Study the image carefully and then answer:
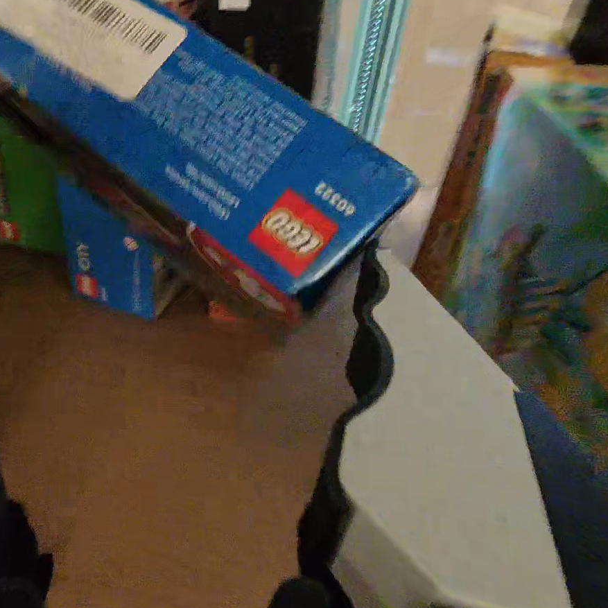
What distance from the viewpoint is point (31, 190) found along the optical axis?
0.42 meters

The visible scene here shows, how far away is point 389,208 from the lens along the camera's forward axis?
0.14 metres

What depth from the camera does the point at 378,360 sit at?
10.1 centimetres

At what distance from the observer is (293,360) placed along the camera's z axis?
0.41m

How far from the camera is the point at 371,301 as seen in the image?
0.12 metres

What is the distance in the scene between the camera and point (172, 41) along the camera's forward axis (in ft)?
0.44

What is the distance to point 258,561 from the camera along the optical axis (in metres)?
0.28
